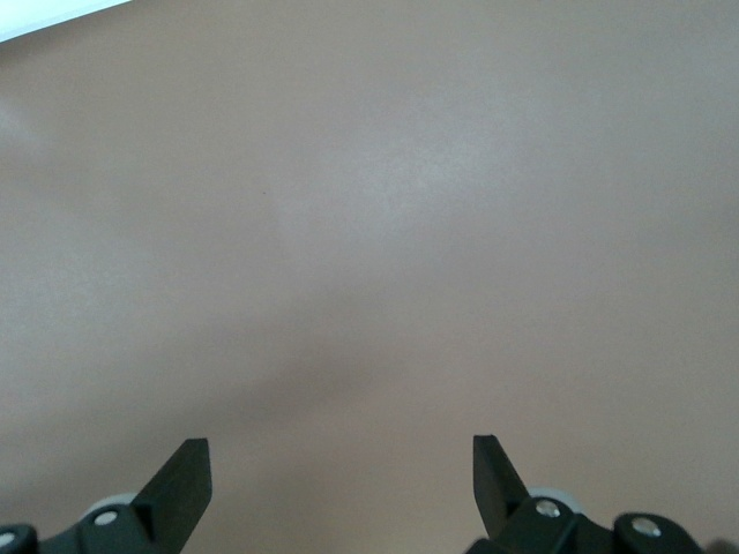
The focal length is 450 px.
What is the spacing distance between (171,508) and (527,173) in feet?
1.961

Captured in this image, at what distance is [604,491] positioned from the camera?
0.671 meters

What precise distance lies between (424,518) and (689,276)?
0.527 m

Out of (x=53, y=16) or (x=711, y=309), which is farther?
(x=711, y=309)

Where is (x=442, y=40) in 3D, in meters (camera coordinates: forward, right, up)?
(0.590, 0.094, 0.316)

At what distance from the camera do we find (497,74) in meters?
0.597

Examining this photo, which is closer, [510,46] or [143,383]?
[510,46]

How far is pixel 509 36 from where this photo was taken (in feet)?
1.940

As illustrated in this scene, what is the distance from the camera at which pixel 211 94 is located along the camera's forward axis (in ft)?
1.939

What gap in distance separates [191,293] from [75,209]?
191 millimetres

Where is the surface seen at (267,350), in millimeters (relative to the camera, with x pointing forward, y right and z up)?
(634, -149, -101)

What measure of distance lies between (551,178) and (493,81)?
0.504 ft

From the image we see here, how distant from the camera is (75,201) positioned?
0.602 meters

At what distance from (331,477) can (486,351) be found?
29.3 cm

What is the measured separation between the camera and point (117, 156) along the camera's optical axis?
597 millimetres

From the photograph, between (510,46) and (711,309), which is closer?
(510,46)

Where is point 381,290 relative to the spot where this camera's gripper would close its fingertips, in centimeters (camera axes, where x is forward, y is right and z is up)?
(46.5, 2.4, 4.4)

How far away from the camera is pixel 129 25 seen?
578mm

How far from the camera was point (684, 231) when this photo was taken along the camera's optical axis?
2.068 ft

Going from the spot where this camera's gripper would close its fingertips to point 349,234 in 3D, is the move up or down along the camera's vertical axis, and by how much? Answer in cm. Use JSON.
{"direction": "up", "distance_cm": 12.0}

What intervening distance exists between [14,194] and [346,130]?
0.458 meters

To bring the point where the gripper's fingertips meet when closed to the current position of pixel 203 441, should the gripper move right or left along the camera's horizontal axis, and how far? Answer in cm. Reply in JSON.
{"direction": "left", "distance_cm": 4.4}

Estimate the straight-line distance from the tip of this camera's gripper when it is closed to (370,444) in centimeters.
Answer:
52.4

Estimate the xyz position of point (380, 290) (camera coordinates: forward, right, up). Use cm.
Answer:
(62.8, 1.1, -1.6)

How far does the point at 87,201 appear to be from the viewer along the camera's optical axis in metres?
0.602

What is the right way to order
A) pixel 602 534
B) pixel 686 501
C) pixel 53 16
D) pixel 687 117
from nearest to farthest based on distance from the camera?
pixel 602 534 → pixel 53 16 → pixel 687 117 → pixel 686 501

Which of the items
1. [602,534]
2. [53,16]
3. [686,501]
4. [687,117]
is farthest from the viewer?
[686,501]
